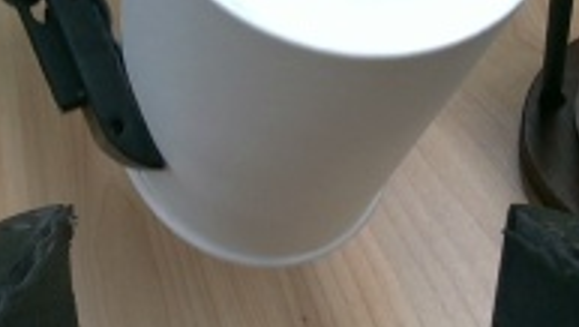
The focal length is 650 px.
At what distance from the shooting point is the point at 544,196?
0.733 ft

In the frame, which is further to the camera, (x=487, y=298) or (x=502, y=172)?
(x=502, y=172)

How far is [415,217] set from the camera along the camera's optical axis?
23.2 cm

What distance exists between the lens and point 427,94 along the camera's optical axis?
0.107m

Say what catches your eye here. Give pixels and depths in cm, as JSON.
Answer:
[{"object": "cup", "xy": [304, 49], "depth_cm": 9.0}]

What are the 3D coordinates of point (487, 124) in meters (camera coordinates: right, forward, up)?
(0.073, 0.251, 0.014)

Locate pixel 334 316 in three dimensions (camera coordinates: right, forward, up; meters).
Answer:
(0.015, 0.215, -0.051)

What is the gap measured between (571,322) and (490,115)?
0.181 m

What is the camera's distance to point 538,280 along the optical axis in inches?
3.52

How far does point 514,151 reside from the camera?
242 millimetres

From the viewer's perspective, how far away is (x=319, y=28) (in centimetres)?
9.2

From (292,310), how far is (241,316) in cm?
1.8

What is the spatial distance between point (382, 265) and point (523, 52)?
0.358 ft

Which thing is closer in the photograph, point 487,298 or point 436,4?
point 436,4

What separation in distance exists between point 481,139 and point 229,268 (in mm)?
104

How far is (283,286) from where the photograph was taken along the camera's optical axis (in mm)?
224

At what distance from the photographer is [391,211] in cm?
23.6

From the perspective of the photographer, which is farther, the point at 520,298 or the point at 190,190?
the point at 190,190
